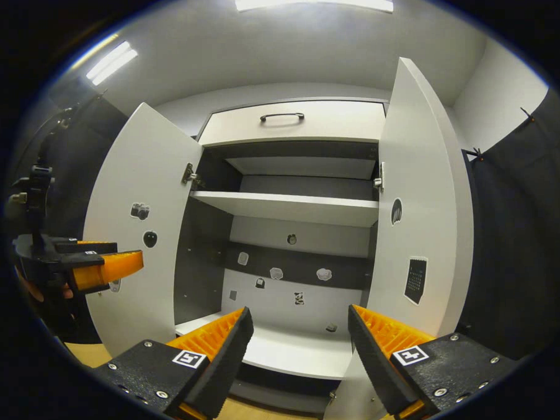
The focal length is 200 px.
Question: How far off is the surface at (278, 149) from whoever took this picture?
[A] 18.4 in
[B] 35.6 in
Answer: A

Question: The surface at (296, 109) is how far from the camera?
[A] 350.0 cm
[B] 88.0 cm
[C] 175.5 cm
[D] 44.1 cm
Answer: D

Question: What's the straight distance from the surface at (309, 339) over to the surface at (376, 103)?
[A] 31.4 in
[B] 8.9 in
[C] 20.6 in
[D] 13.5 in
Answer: A

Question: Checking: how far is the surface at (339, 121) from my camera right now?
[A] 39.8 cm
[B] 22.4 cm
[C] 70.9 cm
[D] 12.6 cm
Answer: A

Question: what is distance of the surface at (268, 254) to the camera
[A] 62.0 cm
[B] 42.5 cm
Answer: A

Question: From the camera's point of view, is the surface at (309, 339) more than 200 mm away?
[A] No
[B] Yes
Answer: B

